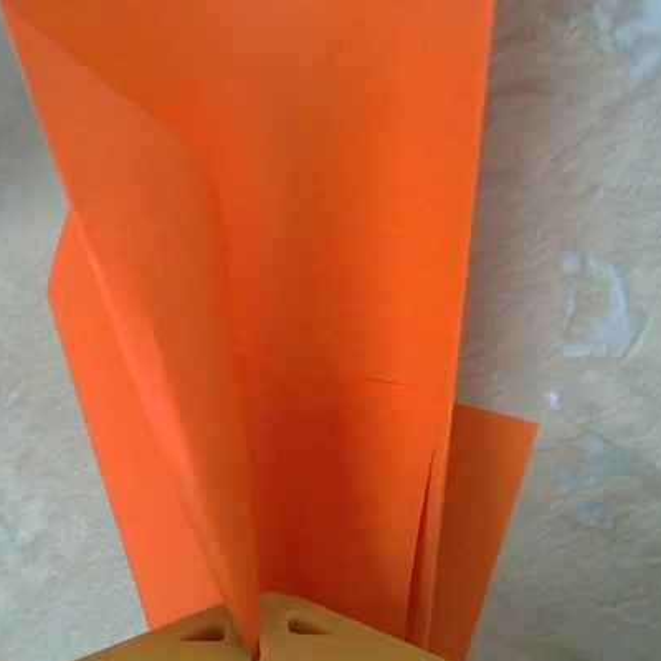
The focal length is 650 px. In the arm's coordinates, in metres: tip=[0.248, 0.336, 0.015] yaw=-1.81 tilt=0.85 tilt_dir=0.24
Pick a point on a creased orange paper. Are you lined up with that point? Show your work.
Creased orange paper: at (265, 157)
Spot straight below the gripper: (271, 625)
Gap right in the image ≈ 0.004 m
Gap up in the image ≈ 0.073 m
Image right, in the arm's axes = (cos(yaw), sin(yaw)) = (cos(-1.81), sin(-1.81)) = (-0.237, -0.972)
Image up, in the arm's axes = (-sin(yaw), cos(yaw)) = (0.972, -0.237)
Move = gap right · image right + gap up · image up = 0.004 · (-0.237, -0.972) + 0.073 · (0.972, -0.237) = (0.070, -0.021) m
Goal = tip + move = (0.248, 0.336) + (0.070, -0.021) = (0.318, 0.315) m
Length of the move = √(0.070² + (-0.021)²) = 0.073 m
Lined up (within 0.02 m)? 0.073 ≥ 0.02, so no
